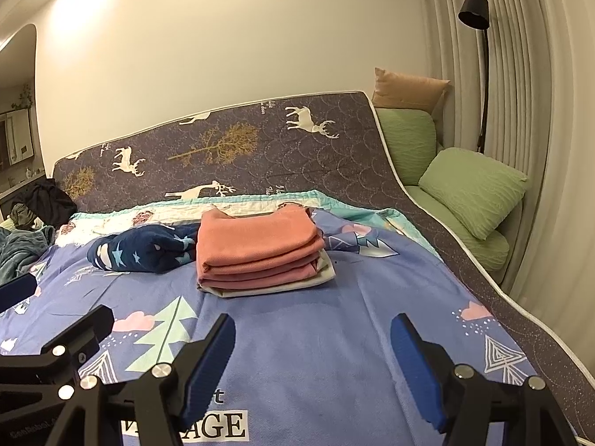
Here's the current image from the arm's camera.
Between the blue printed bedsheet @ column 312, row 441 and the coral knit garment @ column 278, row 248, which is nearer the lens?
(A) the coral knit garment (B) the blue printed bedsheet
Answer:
B
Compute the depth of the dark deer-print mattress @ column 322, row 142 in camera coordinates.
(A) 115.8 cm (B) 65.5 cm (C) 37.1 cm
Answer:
A
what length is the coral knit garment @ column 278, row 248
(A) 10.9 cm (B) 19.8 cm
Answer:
B
